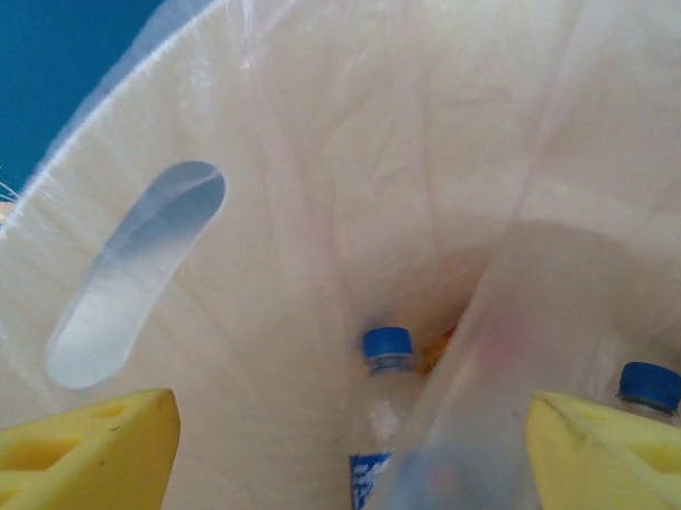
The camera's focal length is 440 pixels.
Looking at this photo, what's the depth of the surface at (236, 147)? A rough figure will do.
Approximately 6 in.

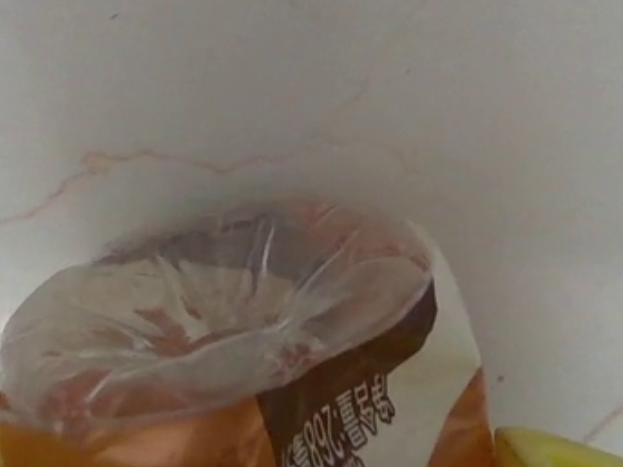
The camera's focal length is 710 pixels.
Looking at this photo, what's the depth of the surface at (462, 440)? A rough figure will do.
Approximately 3 in.

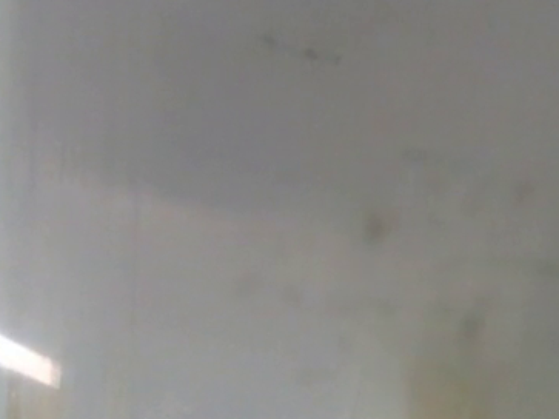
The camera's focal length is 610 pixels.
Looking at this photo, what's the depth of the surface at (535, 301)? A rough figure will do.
Approximately 5 in.

